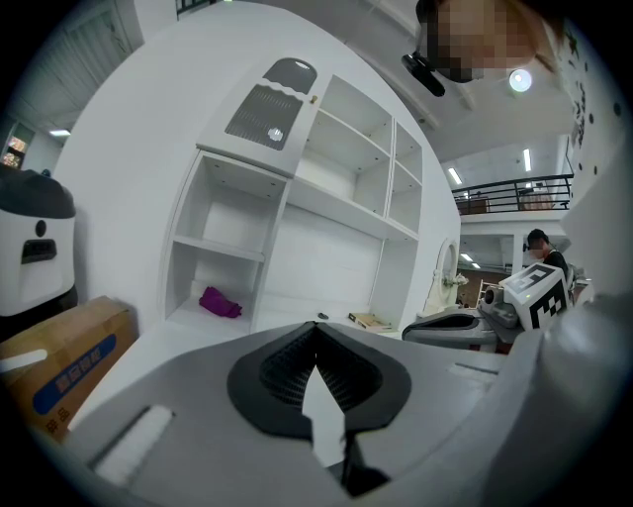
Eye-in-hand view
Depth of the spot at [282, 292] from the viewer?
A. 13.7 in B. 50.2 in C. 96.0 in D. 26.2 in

D.

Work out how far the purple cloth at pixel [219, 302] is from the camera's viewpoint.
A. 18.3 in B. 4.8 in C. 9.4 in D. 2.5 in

A.

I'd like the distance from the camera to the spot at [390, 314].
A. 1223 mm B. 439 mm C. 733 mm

C.

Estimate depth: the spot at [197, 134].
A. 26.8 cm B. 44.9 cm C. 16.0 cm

B.

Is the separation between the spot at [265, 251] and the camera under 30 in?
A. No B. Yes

B.

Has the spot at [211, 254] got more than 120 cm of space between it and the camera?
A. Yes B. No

B.

